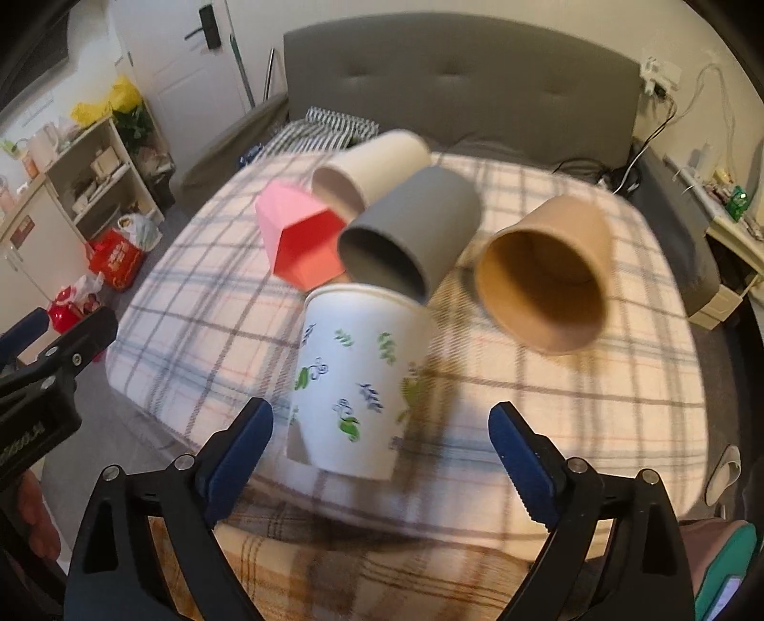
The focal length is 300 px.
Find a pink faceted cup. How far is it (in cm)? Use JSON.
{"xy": [301, 234], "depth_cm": 18.9}
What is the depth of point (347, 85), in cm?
71.2
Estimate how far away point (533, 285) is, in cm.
20.2
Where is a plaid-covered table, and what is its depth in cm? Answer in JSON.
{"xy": [573, 406], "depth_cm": 15.4}
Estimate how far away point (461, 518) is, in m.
0.127
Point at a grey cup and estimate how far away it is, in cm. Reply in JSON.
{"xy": [411, 234], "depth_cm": 15.6}
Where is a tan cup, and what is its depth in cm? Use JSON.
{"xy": [545, 277], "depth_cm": 20.6}
